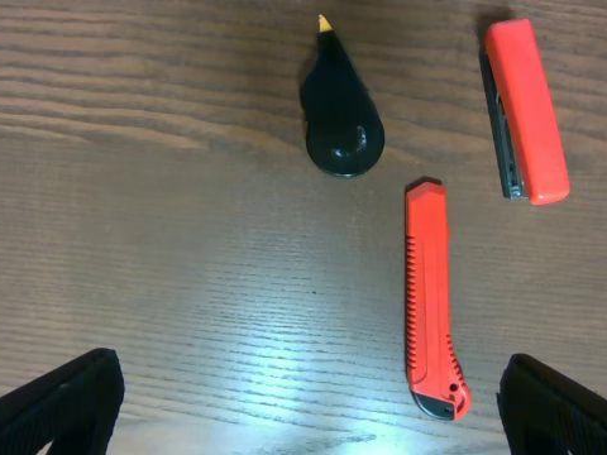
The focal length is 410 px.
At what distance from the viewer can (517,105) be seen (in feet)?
0.716

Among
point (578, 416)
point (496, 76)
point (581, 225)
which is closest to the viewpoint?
point (578, 416)

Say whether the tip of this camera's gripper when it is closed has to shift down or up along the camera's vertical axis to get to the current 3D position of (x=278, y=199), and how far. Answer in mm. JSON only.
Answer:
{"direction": "up", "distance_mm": 52}

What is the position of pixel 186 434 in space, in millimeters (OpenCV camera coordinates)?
(-79, 139, 276)

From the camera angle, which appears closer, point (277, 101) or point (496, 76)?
point (496, 76)

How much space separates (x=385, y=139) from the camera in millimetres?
258

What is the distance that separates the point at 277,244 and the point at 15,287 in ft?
0.583

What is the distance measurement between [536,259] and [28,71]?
13.71 inches

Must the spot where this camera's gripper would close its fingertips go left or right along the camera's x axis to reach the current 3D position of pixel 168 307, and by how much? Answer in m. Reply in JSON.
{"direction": "left", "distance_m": 0.089}

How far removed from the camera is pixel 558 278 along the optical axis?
260 mm

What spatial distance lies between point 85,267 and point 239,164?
0.123 metres

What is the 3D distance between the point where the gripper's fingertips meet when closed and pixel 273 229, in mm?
174

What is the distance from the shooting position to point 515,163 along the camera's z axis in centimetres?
24.7

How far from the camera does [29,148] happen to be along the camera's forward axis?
0.877ft

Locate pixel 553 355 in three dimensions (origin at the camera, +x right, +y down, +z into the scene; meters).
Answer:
(0.163, 0.084, 0.264)

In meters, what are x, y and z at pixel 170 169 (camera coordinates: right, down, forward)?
(-0.085, -0.037, 0.265)

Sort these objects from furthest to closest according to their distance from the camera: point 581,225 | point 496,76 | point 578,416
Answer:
point 581,225 → point 496,76 → point 578,416

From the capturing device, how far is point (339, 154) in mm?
241

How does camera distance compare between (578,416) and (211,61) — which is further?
(211,61)

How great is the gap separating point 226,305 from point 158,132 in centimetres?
12.0

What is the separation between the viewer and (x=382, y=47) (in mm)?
254

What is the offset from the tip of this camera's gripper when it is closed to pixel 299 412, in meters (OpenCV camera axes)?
(-0.003, 0.089, 0.177)

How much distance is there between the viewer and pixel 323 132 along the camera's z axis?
0.790ft

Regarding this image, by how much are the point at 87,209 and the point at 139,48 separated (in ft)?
0.355

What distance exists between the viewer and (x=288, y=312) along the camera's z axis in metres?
0.268

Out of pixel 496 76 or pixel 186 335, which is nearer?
pixel 496 76

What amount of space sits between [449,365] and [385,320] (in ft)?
0.155
